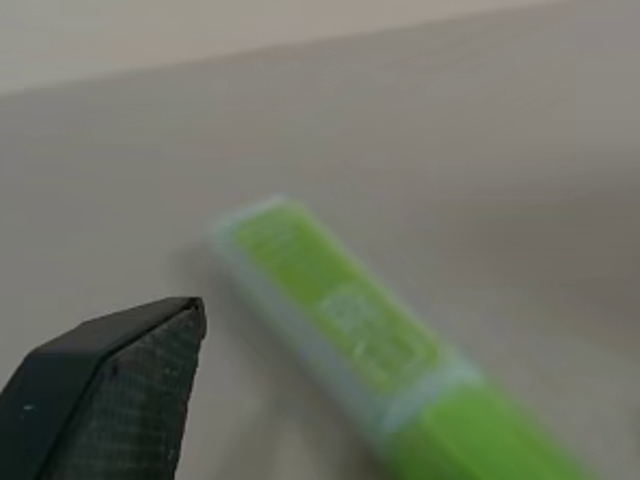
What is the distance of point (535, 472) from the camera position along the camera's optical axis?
0.415 ft

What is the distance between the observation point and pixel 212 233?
18.4 cm

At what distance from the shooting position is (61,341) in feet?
0.269

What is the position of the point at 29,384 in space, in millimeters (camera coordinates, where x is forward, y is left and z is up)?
(75, 24, -12)

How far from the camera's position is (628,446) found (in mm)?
141

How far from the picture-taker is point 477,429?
134 mm

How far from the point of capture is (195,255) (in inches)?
7.65

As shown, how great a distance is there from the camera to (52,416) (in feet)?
0.230

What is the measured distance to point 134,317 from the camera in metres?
0.093

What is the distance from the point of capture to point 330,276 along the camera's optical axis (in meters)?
0.167
